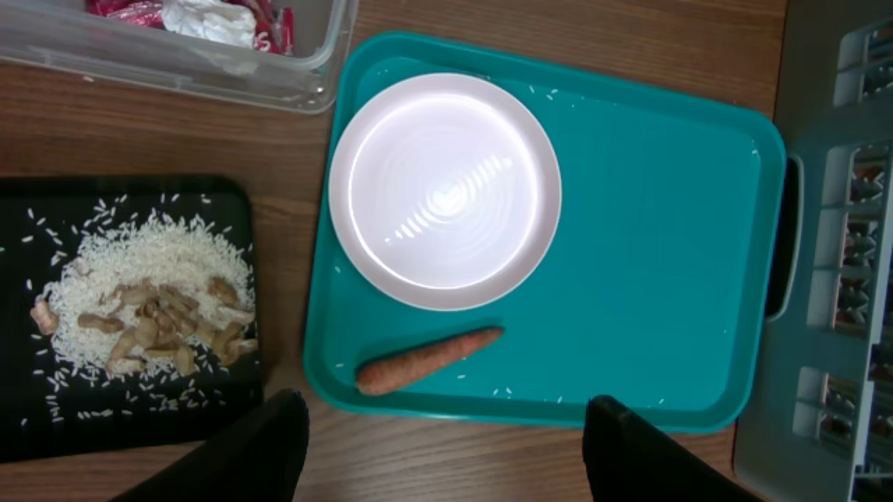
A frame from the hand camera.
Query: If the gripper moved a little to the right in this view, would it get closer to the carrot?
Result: No
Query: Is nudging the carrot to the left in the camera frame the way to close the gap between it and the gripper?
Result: No
